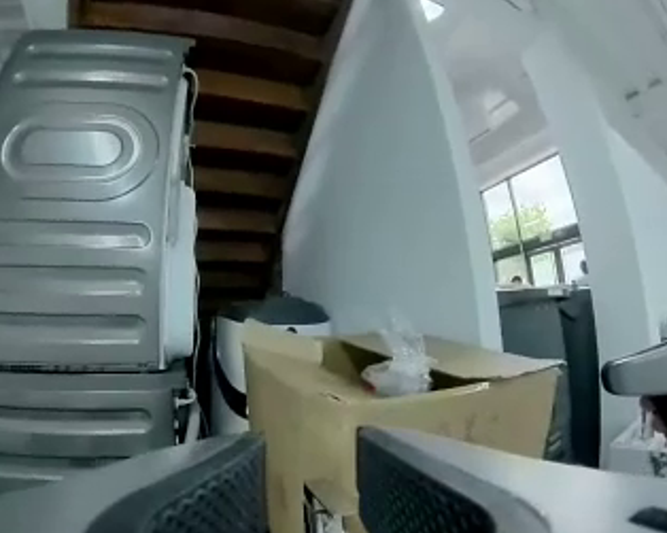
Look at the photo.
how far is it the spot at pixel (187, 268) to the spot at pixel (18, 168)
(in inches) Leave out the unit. 17.6
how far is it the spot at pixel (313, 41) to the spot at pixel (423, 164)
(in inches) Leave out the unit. 37.8
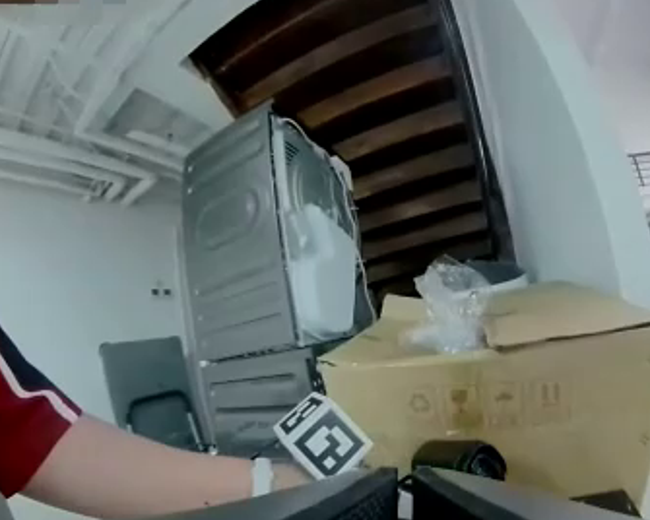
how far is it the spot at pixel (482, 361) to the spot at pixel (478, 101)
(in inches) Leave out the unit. 72.7
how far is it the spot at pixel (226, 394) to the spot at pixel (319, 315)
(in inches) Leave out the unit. 17.5
